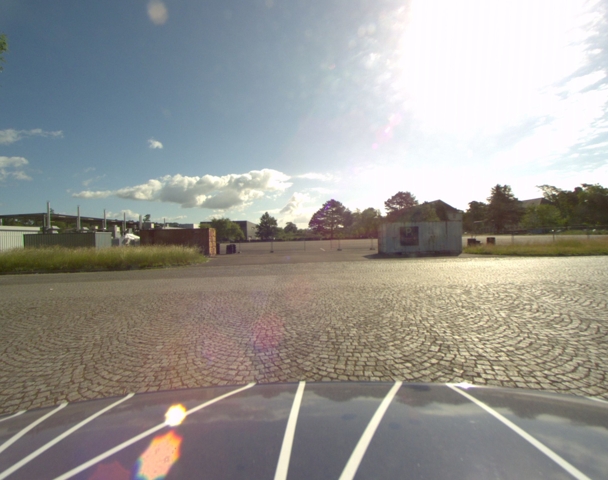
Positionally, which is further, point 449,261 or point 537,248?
point 537,248

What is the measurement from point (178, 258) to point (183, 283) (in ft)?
29.8

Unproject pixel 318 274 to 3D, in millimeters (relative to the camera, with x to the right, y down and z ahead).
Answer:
(655, 1560, 12997)

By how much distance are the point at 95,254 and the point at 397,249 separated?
21.3 m

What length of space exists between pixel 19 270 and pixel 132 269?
6.82 m

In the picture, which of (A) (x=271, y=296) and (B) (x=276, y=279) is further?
(B) (x=276, y=279)

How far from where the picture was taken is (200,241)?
82.8 ft

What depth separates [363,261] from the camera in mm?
18706

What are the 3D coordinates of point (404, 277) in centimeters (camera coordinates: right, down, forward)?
(393, 145, 1122)

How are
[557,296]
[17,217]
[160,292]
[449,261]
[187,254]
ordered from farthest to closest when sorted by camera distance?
[17,217] → [187,254] → [449,261] → [160,292] → [557,296]

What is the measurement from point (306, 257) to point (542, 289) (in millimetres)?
16499

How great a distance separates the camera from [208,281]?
11532 millimetres

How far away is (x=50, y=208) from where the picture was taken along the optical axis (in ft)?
166

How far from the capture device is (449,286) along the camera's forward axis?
892cm

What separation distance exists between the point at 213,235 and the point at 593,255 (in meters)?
28.2

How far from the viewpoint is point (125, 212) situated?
241ft

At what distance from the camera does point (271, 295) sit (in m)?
8.31

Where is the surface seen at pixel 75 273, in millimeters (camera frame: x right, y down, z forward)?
(-13680, 2017, 17054)

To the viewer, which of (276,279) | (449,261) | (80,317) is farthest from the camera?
(449,261)

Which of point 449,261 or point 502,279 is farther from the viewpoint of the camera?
point 449,261

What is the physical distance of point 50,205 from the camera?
5045 cm

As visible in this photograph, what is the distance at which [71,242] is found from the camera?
24956mm

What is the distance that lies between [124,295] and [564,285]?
1349 centimetres
